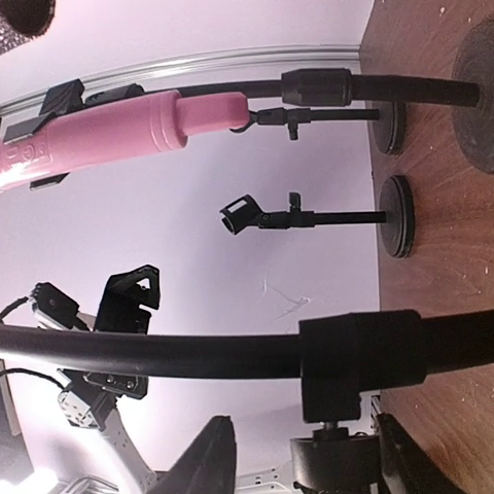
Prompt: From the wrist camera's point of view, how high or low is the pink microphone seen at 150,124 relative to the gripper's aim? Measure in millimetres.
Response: Up 79 mm.

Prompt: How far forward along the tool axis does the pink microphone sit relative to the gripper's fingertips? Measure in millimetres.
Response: Approx. 104 mm.

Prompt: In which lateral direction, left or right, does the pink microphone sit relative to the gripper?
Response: Left.

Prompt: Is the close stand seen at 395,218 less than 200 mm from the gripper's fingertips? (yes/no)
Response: No.

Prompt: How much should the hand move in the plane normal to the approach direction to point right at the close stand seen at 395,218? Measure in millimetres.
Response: Right 123 mm, down 56 mm.

